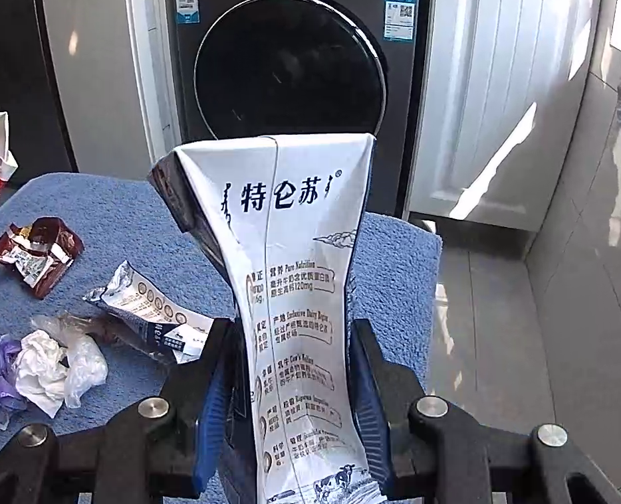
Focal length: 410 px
Input: Could you estimate how far the silver-blue packet @ x=149, y=303 is from the camera?
Output: It's about 317 millimetres away.
Input: Could you estimate how far the point at x=460, y=68 is from the camera?
Output: It's about 817 millimetres away.
Input: Could you estimate how far the point at x=338, y=359 is from the camera?
Output: It's about 105 millimetres away.
